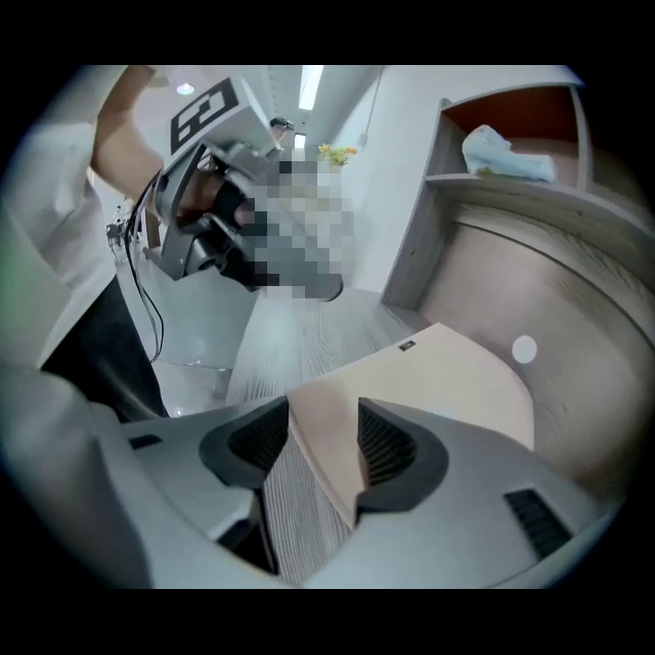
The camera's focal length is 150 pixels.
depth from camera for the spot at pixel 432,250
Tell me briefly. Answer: Close to 34.5 centimeters.
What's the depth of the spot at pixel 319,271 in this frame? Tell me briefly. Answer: Roughly 9.6 centimeters from the viewpoint.
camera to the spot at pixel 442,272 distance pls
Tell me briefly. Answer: Looks like 34.9 centimeters.
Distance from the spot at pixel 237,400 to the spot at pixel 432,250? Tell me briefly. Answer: About 51.8 centimeters, straight-line.
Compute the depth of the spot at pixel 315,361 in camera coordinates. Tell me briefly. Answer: Maybe 22.2 centimeters.
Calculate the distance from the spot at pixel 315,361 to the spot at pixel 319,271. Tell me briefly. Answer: Estimated: 15.5 centimeters.
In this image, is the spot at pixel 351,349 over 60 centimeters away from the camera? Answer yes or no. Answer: No
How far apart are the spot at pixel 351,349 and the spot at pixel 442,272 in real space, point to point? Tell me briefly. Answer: roughly 34.1 centimeters
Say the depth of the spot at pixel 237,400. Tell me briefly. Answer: 15.2 centimeters.
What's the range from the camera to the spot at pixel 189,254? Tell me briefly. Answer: Roughly 9.3 centimeters from the viewpoint.
